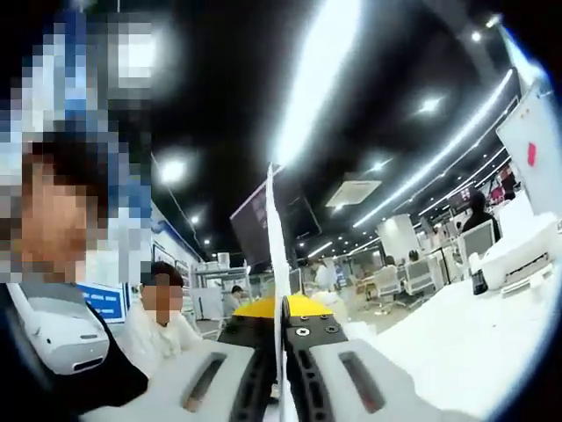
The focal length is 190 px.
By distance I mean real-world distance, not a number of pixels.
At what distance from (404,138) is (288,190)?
9.796ft

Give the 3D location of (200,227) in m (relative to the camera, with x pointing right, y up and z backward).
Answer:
(-1.904, -0.318, -4.038)

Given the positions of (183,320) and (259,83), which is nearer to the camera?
(183,320)

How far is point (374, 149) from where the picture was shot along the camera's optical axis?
2750 millimetres

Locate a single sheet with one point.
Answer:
(277, 229)

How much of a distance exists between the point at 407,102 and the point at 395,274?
9.834 feet

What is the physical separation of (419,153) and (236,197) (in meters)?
3.789

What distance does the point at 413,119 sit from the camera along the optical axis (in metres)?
2.147

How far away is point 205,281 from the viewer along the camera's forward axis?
4.531 meters

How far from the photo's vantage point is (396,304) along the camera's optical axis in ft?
9.076

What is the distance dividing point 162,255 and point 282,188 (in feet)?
8.984

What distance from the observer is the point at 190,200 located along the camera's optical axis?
3.118 meters

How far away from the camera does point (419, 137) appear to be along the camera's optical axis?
2.497 meters

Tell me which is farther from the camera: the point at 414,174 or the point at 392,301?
the point at 414,174

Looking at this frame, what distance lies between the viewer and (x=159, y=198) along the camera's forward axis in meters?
2.769

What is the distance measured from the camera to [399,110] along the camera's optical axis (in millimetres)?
2031

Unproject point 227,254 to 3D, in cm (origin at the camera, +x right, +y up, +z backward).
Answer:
(-148.0, -111.9, -483.8)

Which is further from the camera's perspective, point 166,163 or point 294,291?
point 166,163
